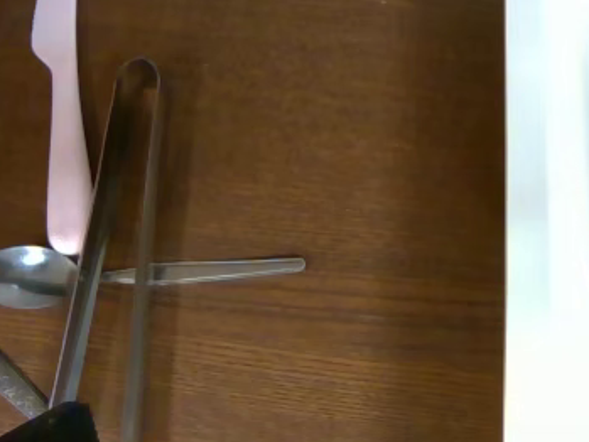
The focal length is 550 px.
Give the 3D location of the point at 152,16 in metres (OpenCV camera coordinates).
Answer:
(-0.071, -0.105, 0.292)

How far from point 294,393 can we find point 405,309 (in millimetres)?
60

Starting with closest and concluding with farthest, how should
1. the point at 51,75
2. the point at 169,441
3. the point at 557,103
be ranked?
the point at 169,441
the point at 557,103
the point at 51,75

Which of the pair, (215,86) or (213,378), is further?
(215,86)

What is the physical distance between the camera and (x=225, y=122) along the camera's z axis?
27.1 centimetres

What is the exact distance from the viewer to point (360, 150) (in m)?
0.26

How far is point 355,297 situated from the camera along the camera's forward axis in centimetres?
24.1

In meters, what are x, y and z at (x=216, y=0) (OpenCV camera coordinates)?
(-0.039, -0.113, 0.291)

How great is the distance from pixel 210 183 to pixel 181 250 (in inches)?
1.34

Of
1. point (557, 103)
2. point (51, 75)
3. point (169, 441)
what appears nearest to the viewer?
point (169, 441)

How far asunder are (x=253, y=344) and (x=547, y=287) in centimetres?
12.4

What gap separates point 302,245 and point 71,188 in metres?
0.11

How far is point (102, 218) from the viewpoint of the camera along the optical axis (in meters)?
0.26

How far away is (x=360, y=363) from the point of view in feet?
0.76

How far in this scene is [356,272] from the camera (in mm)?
244

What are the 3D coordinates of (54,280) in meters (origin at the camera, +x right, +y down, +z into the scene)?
(-0.102, 0.026, 0.249)

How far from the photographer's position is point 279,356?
238mm

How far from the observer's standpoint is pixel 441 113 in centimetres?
26.1

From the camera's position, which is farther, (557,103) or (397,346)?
(557,103)

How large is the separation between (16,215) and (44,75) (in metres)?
0.07

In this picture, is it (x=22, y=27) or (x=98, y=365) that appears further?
(x=22, y=27)

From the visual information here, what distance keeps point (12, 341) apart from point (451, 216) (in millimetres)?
201

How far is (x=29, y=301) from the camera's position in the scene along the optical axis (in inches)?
9.63
